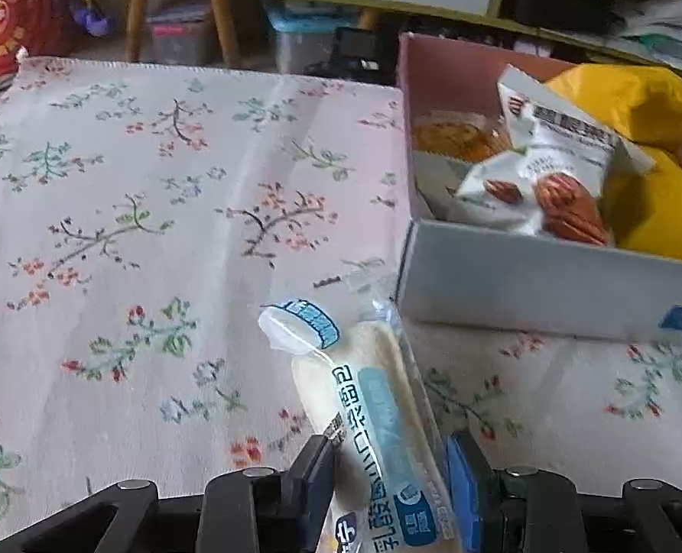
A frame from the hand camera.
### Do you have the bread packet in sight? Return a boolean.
True

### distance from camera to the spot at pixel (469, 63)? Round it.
33 centimetres

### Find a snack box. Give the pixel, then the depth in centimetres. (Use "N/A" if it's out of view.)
(624, 303), 20 centimetres

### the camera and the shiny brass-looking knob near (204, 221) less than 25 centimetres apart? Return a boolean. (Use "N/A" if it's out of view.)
N/A

